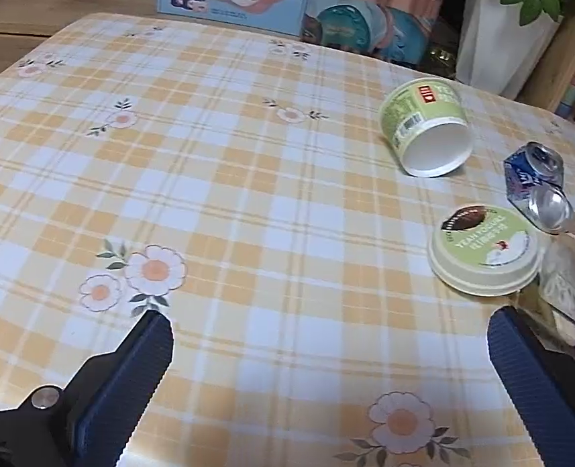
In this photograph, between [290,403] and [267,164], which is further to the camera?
[267,164]

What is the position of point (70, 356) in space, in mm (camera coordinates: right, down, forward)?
(-121, 70, 200)

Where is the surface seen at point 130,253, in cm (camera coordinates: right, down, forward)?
(-10.2, 1.5, 25.6)

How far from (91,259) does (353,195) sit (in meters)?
0.208

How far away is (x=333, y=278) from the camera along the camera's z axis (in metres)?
0.272

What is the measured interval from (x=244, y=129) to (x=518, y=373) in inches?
12.97

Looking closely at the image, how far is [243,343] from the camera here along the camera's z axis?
0.229 metres

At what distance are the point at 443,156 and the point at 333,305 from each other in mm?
186

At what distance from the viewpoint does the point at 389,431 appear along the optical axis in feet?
0.668

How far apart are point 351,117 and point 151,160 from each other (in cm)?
21.8

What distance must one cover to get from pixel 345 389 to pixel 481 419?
8.7cm

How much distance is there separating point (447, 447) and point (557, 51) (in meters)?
0.660

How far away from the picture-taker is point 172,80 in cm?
41.9

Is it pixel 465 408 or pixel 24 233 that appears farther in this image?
pixel 24 233

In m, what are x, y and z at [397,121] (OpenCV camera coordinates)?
(0.096, -0.098, 0.344)

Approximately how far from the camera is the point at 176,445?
0.596ft

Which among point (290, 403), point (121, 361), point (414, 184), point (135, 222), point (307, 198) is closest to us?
point (121, 361)

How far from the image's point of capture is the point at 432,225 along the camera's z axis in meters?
0.326

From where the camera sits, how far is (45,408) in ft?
0.227

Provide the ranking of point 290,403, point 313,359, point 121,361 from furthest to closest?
point 313,359, point 290,403, point 121,361

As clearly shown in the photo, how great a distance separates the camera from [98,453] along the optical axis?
72mm

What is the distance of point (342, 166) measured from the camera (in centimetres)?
36.0

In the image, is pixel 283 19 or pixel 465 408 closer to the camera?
pixel 465 408
